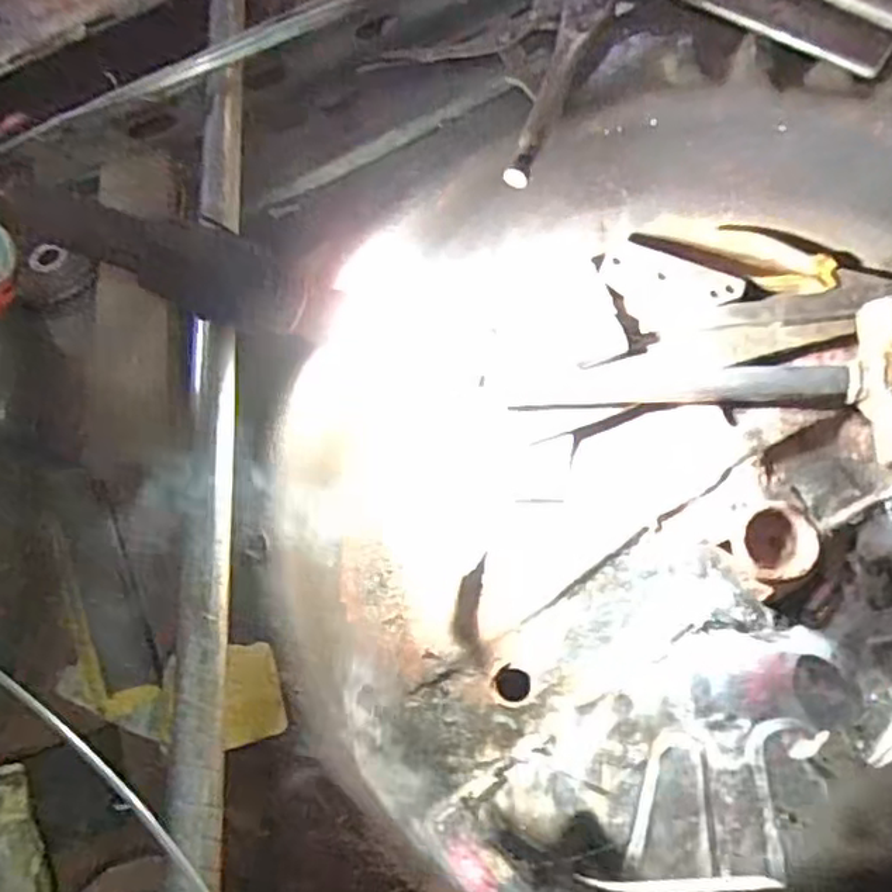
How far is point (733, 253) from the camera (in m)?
0.69
